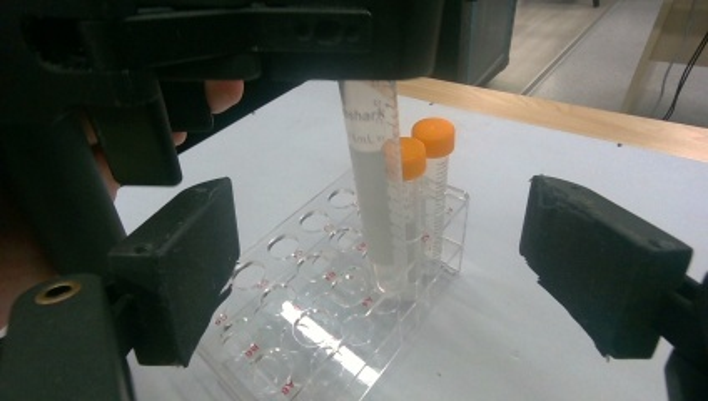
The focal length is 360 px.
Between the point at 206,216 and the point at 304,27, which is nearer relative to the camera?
the point at 304,27

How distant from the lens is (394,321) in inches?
8.51

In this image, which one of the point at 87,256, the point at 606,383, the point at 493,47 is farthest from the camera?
the point at 493,47

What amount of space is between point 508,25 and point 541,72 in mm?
402

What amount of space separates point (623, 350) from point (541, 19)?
10.656ft

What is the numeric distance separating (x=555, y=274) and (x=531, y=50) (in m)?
2.605

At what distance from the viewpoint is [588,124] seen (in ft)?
1.329

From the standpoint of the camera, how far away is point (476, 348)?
21.3cm

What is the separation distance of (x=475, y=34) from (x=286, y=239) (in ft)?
5.229

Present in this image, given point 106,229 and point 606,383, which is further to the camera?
point 606,383

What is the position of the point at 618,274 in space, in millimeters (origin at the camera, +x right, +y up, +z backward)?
(61, -17, -83)

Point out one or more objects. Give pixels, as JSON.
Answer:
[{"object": "clear rack", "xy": [309, 326]}]

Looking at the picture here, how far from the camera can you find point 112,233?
0.109m

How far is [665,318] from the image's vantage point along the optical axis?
0.262ft

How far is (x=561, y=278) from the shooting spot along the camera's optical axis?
10.1 centimetres

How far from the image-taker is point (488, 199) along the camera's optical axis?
12.06 inches

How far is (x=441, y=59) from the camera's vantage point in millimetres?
1445

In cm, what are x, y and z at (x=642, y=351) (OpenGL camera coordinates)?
(6.9, -3.6, -8.6)
